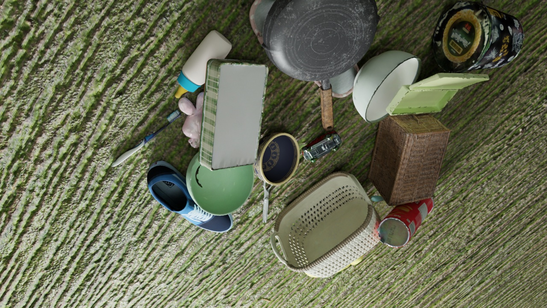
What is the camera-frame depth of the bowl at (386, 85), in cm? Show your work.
Edge pixels: (415, 56), (364, 119)
Real span parallel to the image plane: about 16.4 cm
Span in pixels = sqrt((415 - 364)^2 + (119 - 56)^2) = 81 px
Focal length: about 390 px
Distance from the camera = focal length * real span / span in pixels = 390 * 16.4 / 81 = 79.0 cm
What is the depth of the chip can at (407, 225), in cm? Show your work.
Edge pixels: (430, 197), (393, 247)
Real span parallel to the image plane: about 14.3 cm
Span in pixels = sqrt((430 - 393)^2 + (247 - 197)^2) = 62 px
Distance from the camera = focal length * real span / span in pixels = 390 * 14.3 / 62 = 90.0 cm
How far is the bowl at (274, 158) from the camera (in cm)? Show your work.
Edge pixels: (278, 133), (277, 185)
Real span parallel to the image plane: about 11.2 cm
Span in pixels = sqrt((278 - 277)^2 + (185 - 133)^2) = 52 px
Distance from the camera = focal length * real span / span in pixels = 390 * 11.2 / 52 = 84.0 cm
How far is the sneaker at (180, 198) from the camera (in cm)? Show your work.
Edge pixels: (150, 165), (228, 230)
Real span parallel to the image plane: about 22.2 cm
Span in pixels = sqrt((228 - 150)^2 + (230 - 165)^2) = 102 px
Distance from the camera = focal length * real span / span in pixels = 390 * 22.2 / 102 = 84.9 cm
